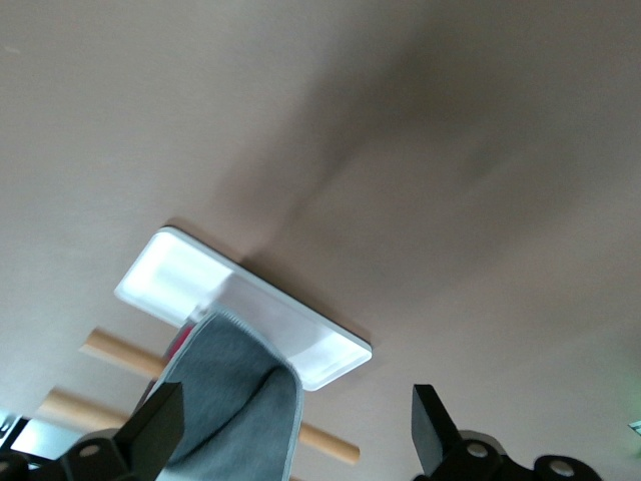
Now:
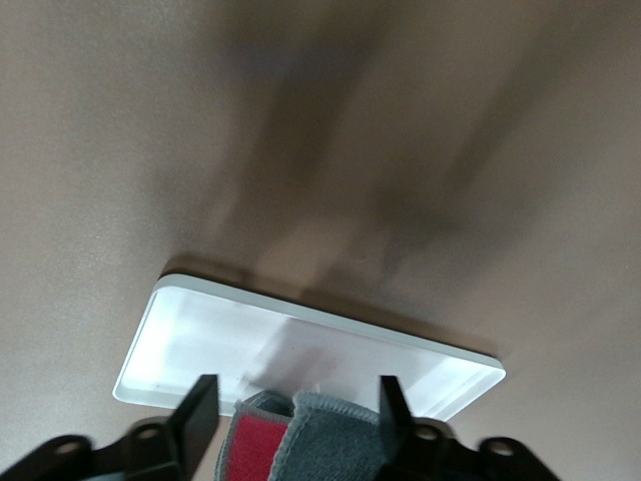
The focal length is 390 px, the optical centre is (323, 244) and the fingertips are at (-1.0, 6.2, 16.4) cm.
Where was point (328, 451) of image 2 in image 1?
[223, 342]
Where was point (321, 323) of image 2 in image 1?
[252, 282]
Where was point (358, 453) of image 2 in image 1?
[241, 351]
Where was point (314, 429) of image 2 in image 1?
[217, 325]
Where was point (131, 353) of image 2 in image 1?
[132, 269]
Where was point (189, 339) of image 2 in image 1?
[170, 270]
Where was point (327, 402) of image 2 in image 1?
[227, 313]
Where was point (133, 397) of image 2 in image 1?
[126, 298]
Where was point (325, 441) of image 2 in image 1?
[222, 335]
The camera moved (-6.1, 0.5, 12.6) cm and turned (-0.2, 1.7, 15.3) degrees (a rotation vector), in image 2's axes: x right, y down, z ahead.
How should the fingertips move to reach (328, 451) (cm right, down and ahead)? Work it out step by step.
In image 1: (223, 342)
Lens distortion: small
With the camera's turn undone = (223, 342) rotated by (0.2, -1.7, -15.3) degrees = (240, 366)
Disparity in x = 240 − 328 = -88 px
Pixels from centre = 240 − 323 = -83 px
Depth = (focal length × move right − pixels from centre × move ahead) / disparity = (390 × (-6.1) − (-83) × 12.6) / (-88) = (-2379 − (-1045.8)) / (-88) = -1333.2 / (-88) = 15.2 cm
Right of the camera = (x − centre x) × depth / focal length = (328 − 323) × 15.2 / 390 = 0.2 cm
Down from the camera = (y − centre y) × depth / focal length = (451 − 244) × 15.2 / 390 = 8.1 cm
From the fingertips = (right, down, depth) − fingertips = (0.2, 8.1, 15.2) − (-1.0, 6.2, 16.4) = (1.2, 1.9, -1.2) cm
If I closed now, would that point be between the fingertips? maybe
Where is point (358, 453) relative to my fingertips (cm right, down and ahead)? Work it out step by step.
In image 1: (241, 351)
Lens distortion: small
With the camera's turn undone = (241, 351) rotated by (0.2, -1.7, -15.3) degrees = (260, 370)
Disparity in x = 260 − 358 = -98 px
Pixels from centre = 260 − 323 = -63 px
Depth = (focal length × move right − pixels from centre × move ahead) / disparity = (390 × (-6.1) − (-63) × 12.6) / (-98) = (-2379 − (-793.8)) / (-98) = -1585.2 / (-98) = 16.2 cm
Right of the camera = (x − centre x) × depth / focal length = (358 − 323) × 16.2 / 390 = 1.5 cm
Down from the camera = (y − centre y) × depth / focal length = (453 − 244) × 16.2 / 390 = 8.7 cm
From the fingertips = (right, down, depth) − fingertips = (1.5, 8.7, 16.2) − (-1.0, 6.2, 16.4) = (2.5, 2.5, -0.2) cm
If I closed now, would that point be between the fingertips? no
